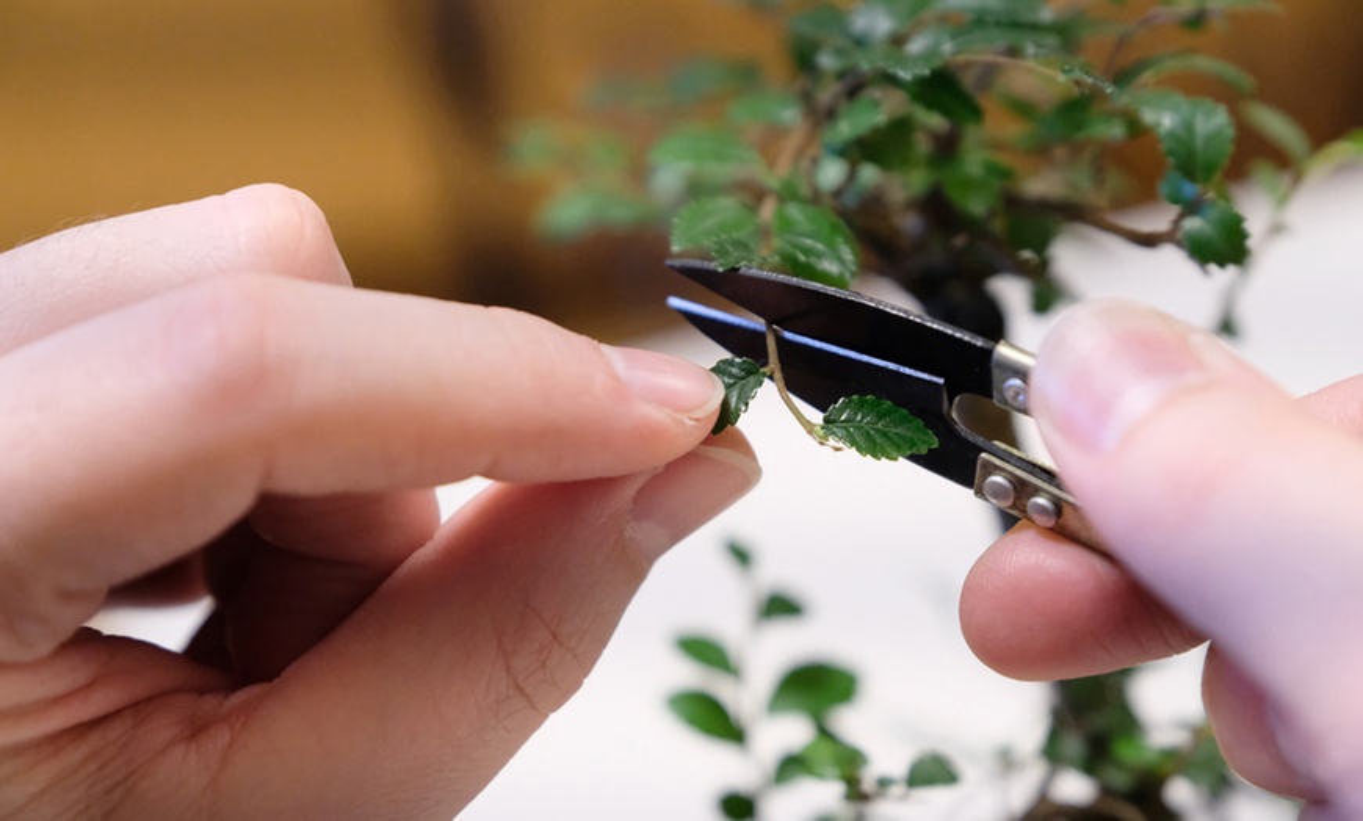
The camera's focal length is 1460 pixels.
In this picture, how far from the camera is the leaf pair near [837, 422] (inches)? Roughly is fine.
6 inches.

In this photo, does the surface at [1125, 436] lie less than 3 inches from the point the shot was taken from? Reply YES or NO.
NO.

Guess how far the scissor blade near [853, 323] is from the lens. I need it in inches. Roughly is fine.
6 inches.

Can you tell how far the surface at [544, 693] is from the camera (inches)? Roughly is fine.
6 inches.

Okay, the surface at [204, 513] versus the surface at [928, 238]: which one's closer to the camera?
The surface at [204, 513].

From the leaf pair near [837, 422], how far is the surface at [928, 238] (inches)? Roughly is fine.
2 inches.

